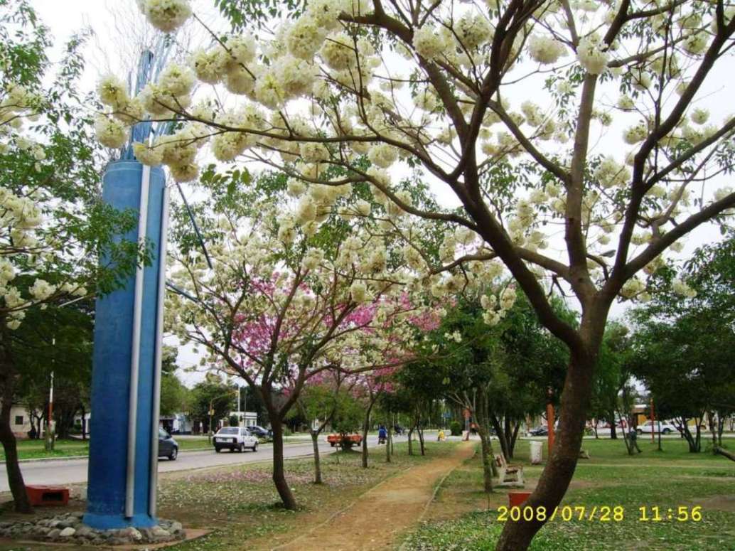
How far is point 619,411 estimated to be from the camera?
34.1 metres

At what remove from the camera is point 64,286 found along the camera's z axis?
22.3ft

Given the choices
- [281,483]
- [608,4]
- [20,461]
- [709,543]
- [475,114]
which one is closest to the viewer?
[475,114]

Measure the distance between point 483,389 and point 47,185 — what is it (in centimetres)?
1093

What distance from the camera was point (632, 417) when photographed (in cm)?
3628

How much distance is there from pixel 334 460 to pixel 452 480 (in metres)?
9.27

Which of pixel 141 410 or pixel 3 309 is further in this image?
pixel 141 410

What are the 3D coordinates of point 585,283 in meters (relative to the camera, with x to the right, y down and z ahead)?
(1.57, 0.06, 4.72)

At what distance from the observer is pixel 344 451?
30.1 m

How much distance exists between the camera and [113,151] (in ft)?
31.3

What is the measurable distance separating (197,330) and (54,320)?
3.22 m

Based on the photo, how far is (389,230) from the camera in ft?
20.3

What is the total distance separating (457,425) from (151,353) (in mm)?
52859

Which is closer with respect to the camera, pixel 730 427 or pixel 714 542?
pixel 714 542

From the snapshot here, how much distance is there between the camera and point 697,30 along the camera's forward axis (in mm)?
4664

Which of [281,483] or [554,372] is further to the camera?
[554,372]

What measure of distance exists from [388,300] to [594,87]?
23.2 ft

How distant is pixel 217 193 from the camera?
10664 millimetres

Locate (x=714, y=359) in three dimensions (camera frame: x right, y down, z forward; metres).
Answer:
(6.82, 1.65, 12.91)

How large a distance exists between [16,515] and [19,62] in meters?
6.54

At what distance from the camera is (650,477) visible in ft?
56.2

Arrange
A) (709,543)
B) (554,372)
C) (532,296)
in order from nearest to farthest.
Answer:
1. (532,296)
2. (709,543)
3. (554,372)

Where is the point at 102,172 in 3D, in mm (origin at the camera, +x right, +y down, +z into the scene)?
(-3934, -1531, 9758)
